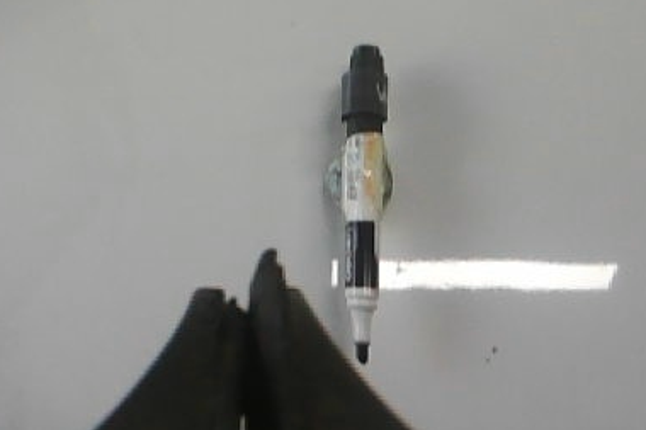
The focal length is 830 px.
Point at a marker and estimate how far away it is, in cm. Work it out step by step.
Pixel: (364, 85)
Edges: (364, 46), (364, 362)
Size in pixels = 362 − 46 = 316 px
Physical size ≈ 13.6 cm
Distance from the camera = focal length × physical size ÷ size in pixels = 830 × 13.6 ÷ 316 = 35.7 cm
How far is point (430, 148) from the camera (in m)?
0.387
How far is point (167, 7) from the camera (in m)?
0.405
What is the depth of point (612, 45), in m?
0.394
